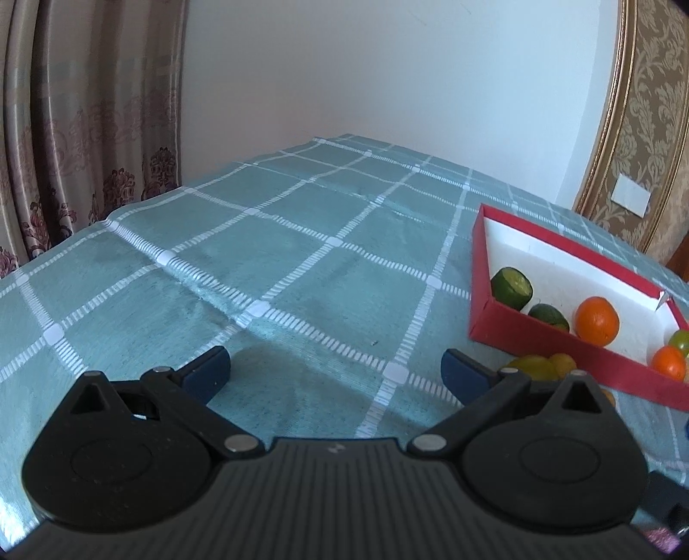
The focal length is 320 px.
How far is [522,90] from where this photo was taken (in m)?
0.667

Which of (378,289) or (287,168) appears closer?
(378,289)

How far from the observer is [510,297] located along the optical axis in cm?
20.0

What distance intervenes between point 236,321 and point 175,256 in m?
0.084

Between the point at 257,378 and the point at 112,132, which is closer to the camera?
the point at 257,378

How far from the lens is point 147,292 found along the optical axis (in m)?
0.186

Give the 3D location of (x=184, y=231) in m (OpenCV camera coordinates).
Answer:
(-0.130, -0.036, 0.254)

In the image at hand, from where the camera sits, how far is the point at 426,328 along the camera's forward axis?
20.5 centimetres

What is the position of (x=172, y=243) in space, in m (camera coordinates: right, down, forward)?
(-0.132, -0.024, 0.236)

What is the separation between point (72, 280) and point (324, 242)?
0.690ft

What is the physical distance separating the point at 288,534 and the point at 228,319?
0.156 metres

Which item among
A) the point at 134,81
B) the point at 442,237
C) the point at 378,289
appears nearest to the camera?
the point at 378,289

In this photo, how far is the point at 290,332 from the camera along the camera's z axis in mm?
182

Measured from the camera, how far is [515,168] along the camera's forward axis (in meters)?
0.791

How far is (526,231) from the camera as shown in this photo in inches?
12.48

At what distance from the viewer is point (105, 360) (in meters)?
0.138

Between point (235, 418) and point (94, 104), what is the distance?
0.870 metres
